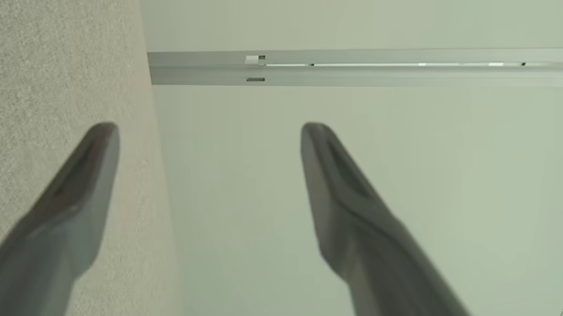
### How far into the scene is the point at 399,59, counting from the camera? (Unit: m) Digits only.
0.832

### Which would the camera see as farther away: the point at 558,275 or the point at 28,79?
point at 558,275

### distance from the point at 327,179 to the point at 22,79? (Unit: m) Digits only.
0.194

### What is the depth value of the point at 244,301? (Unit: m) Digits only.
1.245

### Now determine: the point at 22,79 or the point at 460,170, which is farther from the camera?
point at 460,170

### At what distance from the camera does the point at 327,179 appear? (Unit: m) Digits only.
0.089

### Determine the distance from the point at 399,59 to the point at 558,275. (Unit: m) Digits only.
0.632

